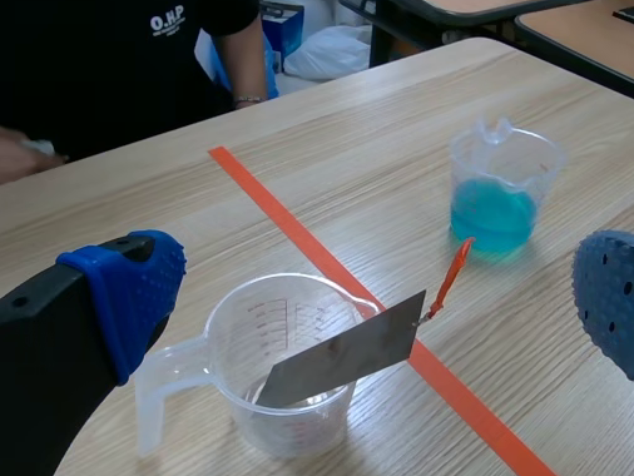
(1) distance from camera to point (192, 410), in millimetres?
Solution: Its depth is about 339mm.
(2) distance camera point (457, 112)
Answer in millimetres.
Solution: 634mm from the camera.
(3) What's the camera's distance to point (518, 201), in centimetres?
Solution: About 39.5cm.
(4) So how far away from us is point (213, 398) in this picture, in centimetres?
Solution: 34.5cm, roughly.
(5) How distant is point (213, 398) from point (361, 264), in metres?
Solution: I get 0.169m.
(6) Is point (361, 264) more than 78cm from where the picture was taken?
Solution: no
